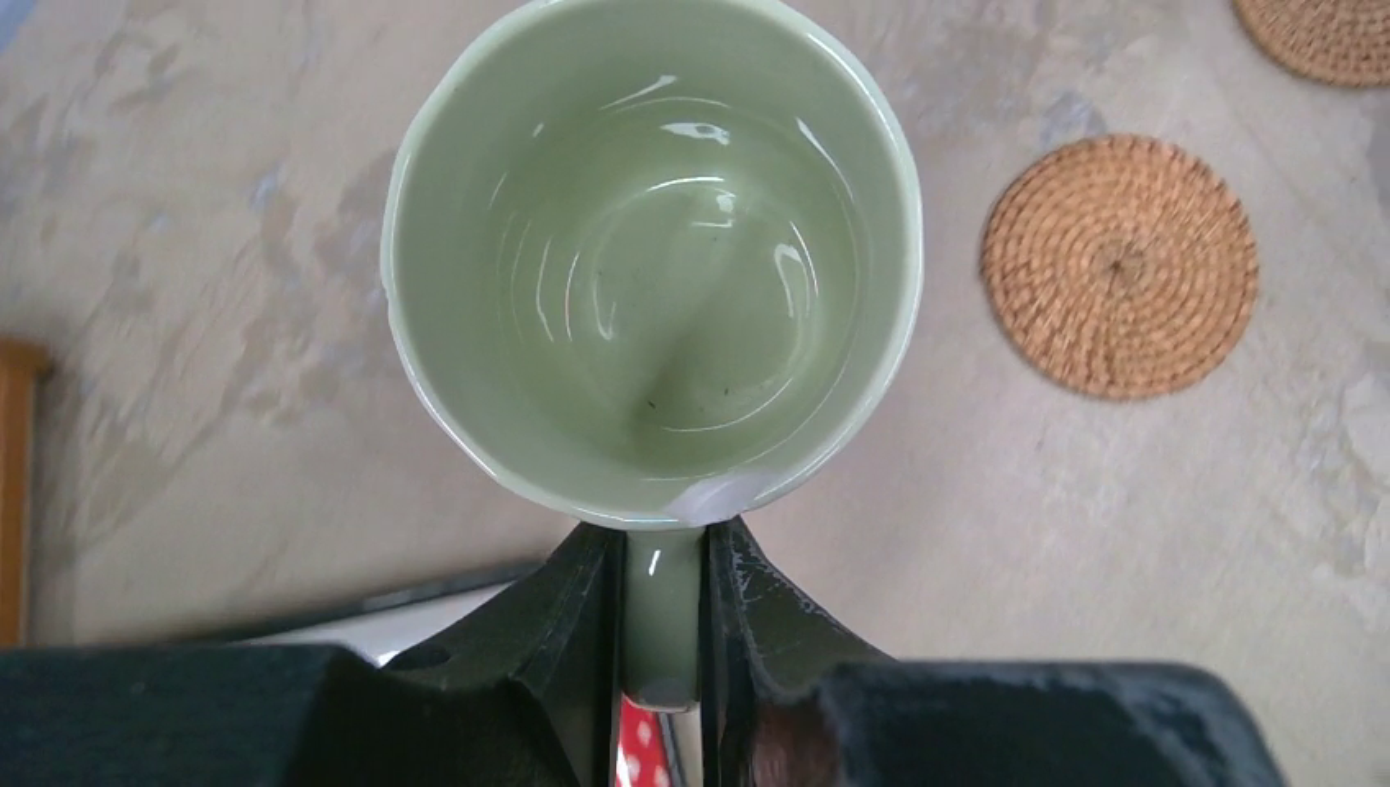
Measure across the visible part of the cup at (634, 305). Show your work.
Physical size ≈ 8.6 cm
Edges: (397, 159), (849, 438)
Apparent size = √((849 − 397)² + (438 − 159)²) = 531 px
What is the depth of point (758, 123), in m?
0.130
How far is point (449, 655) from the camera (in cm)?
7.1
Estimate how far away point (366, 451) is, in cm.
28.9
